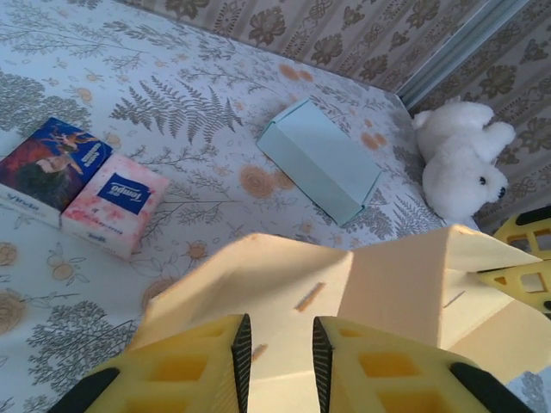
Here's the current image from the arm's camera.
how far r the fingers from the pale blue carton
Report lengths in millimeters. Digits only. 324
